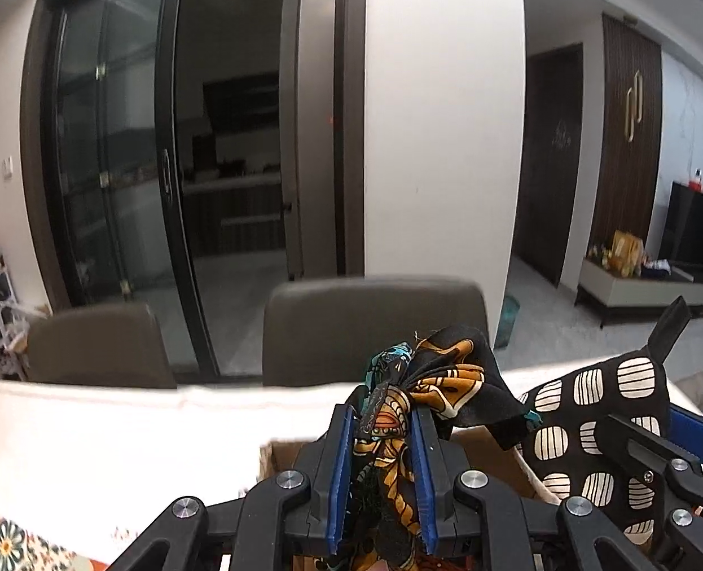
> How far do you reckon the spot at (x=360, y=308) is from the spot at (x=329, y=207) (cm)?
~88 cm
> How far from the camera would you say the spot at (x=535, y=305) is (cm)?
~224 cm
> Tell me how far it is between the spot at (x=261, y=168) and the spot at (x=567, y=194). Measure in cm.
~268 cm
> distance from camera to the spot at (x=261, y=168) (cm)?
~311 cm
> Based on this photo, what's the distance between the spot at (x=662, y=246) and the spot at (x=475, y=217) (cm)?
~217 cm
> The spot at (x=475, y=217) — depth (cm)?
~121 cm
> Farther one, the spot at (x=567, y=194) or the spot at (x=360, y=308)?
the spot at (x=567, y=194)
> Need to know how much deeper the spot at (x=662, y=246) is than the spot at (x=329, y=207). Measure in cm.
~63 cm
